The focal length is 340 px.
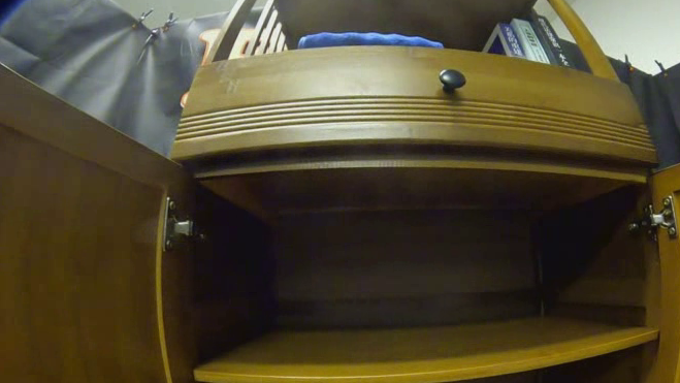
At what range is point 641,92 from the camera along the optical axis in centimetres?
78.0

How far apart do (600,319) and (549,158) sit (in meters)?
0.298

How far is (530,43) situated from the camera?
472 millimetres

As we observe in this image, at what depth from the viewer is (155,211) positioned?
10.01 inches

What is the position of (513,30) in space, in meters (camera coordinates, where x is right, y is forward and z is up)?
(0.304, 0.506, 0.376)

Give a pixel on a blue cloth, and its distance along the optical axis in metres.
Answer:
(368, 40), 0.363 metres

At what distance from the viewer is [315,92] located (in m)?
0.308

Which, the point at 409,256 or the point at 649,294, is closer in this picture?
the point at 649,294

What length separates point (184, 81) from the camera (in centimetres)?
76.1

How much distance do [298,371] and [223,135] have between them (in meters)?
0.254

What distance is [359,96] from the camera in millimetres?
302

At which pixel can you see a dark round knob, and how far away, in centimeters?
[452, 80], 28.6 centimeters

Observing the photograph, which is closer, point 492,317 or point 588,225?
point 588,225

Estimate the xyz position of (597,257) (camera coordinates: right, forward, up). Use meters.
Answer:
(0.372, 0.363, -0.090)

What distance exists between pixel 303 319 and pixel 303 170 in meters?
0.370

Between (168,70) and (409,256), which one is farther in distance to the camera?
(168,70)

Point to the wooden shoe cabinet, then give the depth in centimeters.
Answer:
(415, 137), 27.8 centimeters

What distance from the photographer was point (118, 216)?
0.683 feet

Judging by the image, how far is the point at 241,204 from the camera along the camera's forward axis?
440mm

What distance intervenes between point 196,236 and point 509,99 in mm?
348
